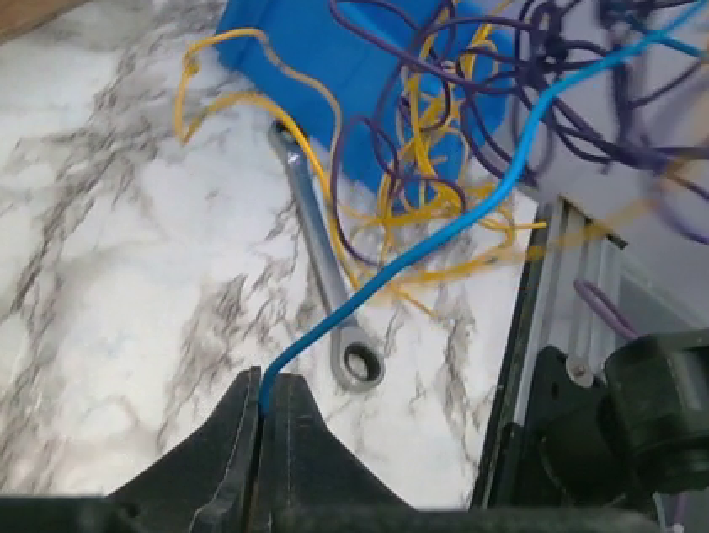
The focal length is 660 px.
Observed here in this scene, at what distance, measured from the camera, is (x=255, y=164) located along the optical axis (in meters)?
0.502

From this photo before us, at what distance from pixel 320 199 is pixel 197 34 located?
17.7cm

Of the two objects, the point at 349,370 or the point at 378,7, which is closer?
the point at 349,370

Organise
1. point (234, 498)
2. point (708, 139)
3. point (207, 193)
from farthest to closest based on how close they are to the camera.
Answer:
1. point (708, 139)
2. point (207, 193)
3. point (234, 498)

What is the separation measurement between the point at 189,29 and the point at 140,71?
0.259 feet

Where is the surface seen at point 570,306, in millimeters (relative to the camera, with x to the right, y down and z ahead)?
(194, 37, 613)

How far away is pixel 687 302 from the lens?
0.728 meters

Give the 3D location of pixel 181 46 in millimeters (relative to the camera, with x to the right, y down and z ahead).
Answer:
(-140, -176, 530)

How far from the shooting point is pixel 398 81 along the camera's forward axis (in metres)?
0.488

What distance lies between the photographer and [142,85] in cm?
48.3

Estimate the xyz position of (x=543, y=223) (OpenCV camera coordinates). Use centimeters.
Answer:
(18.3, -4.1, 66.6)

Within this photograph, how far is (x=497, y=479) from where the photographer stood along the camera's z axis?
454 millimetres

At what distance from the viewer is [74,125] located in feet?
1.416

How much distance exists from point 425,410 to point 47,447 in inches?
9.78

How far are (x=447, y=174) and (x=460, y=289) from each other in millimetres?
93

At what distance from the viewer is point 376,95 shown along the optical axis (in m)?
0.500

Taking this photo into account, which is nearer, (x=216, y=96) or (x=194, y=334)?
(x=194, y=334)

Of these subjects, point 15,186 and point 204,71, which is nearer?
point 15,186

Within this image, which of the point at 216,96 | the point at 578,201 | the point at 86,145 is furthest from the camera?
the point at 578,201

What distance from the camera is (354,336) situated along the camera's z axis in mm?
446

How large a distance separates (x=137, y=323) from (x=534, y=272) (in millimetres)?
378

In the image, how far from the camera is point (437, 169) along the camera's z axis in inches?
21.12

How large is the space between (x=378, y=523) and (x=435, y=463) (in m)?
0.425
